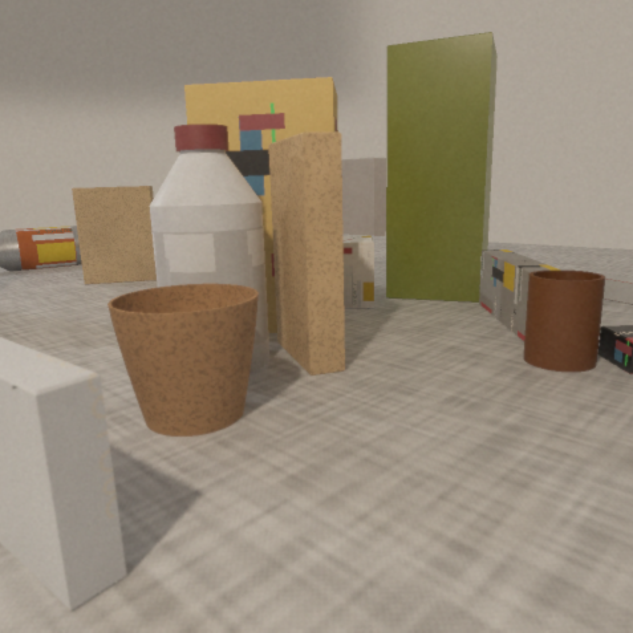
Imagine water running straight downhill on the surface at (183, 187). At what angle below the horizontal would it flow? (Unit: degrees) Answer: 55 deg
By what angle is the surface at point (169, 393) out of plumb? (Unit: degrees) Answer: 11 deg
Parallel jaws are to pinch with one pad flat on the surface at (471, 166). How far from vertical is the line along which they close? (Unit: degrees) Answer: 90 deg
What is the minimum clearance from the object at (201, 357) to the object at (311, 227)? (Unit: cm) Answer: 4.0 cm
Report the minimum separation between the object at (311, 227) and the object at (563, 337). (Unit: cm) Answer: 10.8 cm
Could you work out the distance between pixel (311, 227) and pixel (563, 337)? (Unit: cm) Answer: 15.1 cm
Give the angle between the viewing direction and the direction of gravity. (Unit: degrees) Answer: 76 deg
